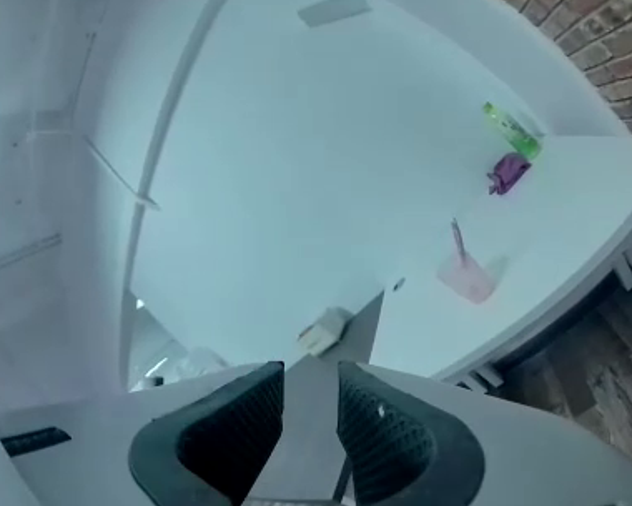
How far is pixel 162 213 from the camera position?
126.6cm

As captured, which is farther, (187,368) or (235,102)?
(187,368)

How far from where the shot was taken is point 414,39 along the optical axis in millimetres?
606

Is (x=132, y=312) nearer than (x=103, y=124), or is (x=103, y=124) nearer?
(x=103, y=124)

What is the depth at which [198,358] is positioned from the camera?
1436 millimetres

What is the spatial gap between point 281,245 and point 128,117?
3.643 feet

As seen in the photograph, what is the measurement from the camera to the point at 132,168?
1169 millimetres

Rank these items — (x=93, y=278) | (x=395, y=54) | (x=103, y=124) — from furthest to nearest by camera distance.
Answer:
(x=93, y=278)
(x=103, y=124)
(x=395, y=54)

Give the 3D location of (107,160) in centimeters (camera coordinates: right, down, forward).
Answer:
(-131.4, -57.4, 122.8)

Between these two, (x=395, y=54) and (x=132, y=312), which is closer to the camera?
(x=395, y=54)

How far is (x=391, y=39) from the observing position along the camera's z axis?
0.635 metres

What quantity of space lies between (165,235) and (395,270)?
49.22 inches

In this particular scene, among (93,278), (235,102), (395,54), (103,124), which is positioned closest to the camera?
(395,54)

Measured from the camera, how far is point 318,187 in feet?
2.993

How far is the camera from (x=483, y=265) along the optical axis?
486 mm

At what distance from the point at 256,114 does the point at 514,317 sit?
1.008 m

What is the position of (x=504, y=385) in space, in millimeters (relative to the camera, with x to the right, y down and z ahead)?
(825, 583, 880)

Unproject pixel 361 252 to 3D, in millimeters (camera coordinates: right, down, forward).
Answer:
(175, -3, 946)

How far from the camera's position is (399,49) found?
0.641 m

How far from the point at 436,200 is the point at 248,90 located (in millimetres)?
822

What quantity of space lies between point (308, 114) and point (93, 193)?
169.6 cm

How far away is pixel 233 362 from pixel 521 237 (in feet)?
5.328

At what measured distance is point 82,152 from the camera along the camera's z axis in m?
1.302
